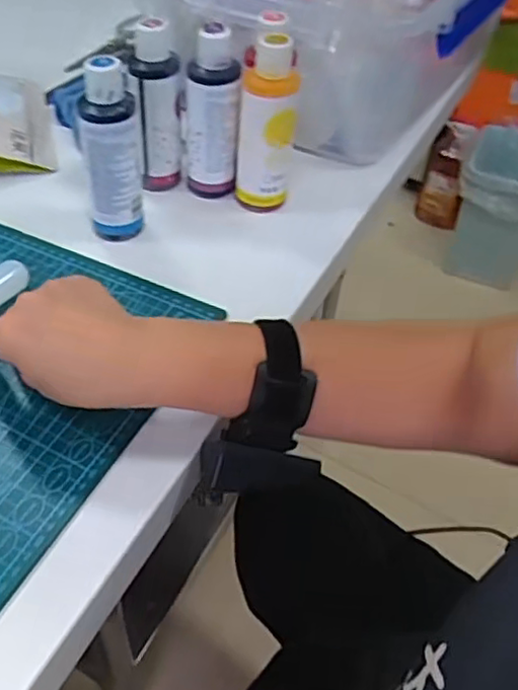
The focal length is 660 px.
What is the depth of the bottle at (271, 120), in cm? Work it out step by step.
Opposite edges: (274, 31), (260, 211)
Physical size ≈ 15.3 cm
Size in pixels = √((274 - 260)² + (211 - 31)²) = 181 px
Distance = focal length · physical size / size in pixels = 660 · 15.3 / 181 = 55.8 cm
